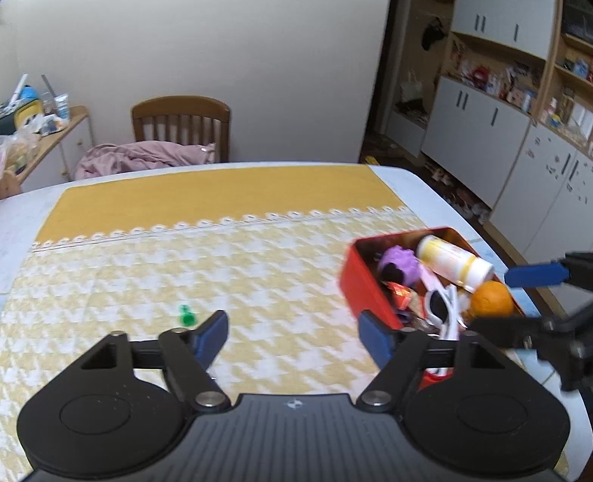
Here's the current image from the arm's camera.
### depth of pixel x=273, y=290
33.0cm

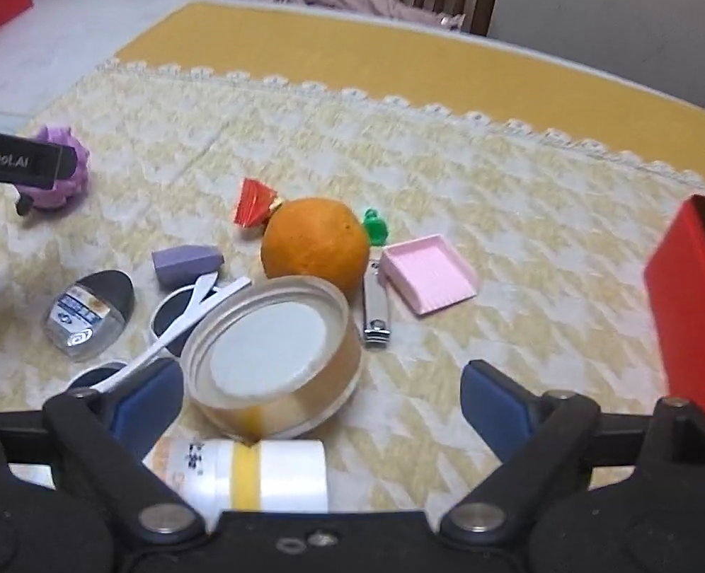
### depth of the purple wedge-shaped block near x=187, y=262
26.4cm

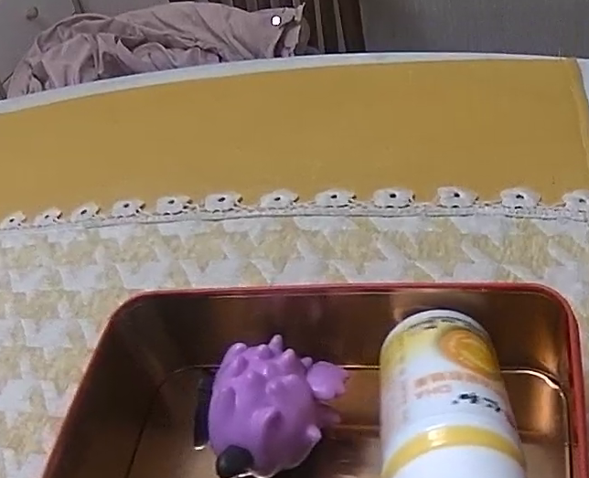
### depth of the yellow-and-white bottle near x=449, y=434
18.6cm

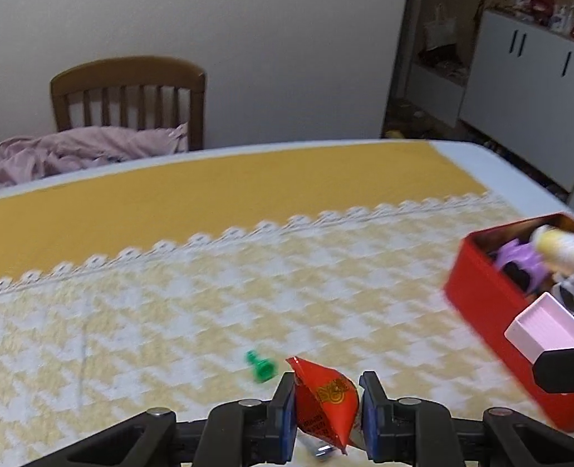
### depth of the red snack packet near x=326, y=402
11.3cm

